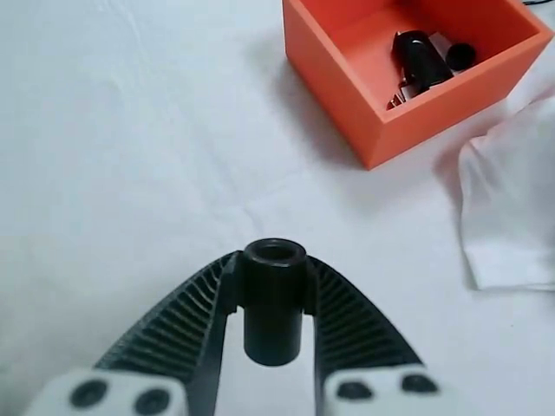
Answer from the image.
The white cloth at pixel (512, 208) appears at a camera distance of 7.7 in.
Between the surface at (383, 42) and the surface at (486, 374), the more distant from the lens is the surface at (383, 42).
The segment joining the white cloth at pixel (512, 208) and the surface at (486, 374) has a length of 3.2 in.
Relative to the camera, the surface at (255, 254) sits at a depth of 5.1 in.
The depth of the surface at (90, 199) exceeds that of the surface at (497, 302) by 1.4 in.
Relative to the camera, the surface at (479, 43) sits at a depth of 8.9 in.
